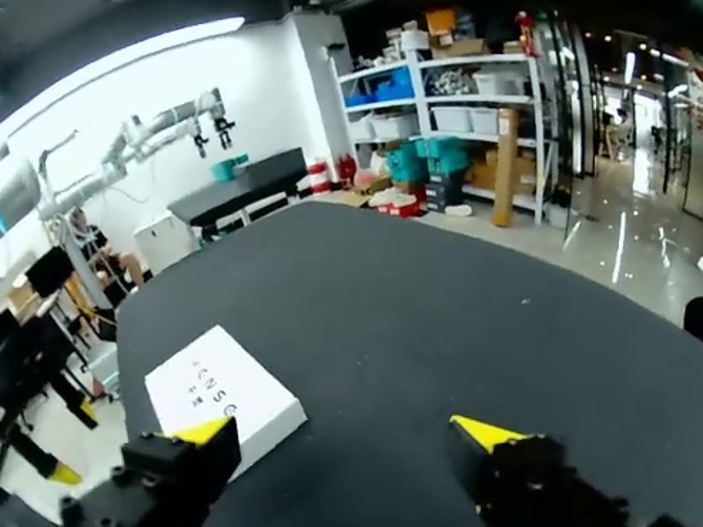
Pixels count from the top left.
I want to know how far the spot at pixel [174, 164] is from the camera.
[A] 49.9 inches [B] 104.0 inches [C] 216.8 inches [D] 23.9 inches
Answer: B
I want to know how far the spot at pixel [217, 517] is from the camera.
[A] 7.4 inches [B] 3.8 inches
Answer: A
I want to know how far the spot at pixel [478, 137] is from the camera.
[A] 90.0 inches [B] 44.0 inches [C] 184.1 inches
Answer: A
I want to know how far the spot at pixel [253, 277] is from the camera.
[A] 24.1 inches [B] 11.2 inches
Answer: A
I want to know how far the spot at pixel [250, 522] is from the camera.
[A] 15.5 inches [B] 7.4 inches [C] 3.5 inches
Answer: B
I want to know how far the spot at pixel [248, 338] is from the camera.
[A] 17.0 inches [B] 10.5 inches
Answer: A
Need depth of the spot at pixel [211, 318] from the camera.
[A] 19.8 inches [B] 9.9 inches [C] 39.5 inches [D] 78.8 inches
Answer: A
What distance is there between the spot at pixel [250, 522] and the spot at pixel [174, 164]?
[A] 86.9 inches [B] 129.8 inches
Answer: B
